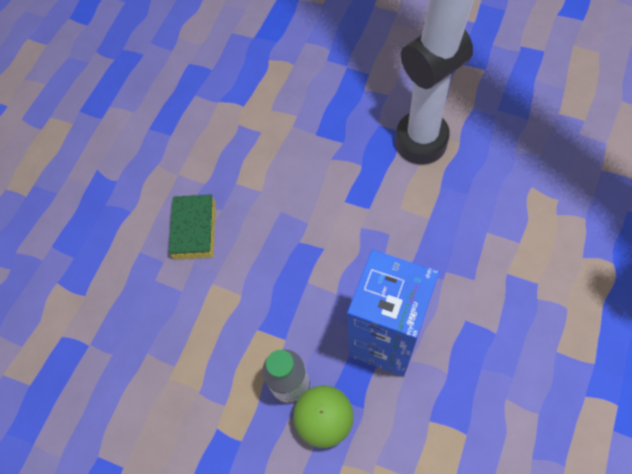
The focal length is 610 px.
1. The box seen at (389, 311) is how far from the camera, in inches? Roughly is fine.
Maybe 25 in.
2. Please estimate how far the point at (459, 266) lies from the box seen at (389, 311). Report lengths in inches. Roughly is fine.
Approximately 10 in.
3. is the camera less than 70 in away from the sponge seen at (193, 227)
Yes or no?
yes
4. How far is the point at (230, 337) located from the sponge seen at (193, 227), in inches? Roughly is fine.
It comes to 6 in.
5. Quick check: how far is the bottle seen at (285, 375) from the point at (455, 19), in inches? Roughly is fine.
About 17 in apart.
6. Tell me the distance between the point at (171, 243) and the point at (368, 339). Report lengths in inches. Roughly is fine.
The distance is about 13 in.
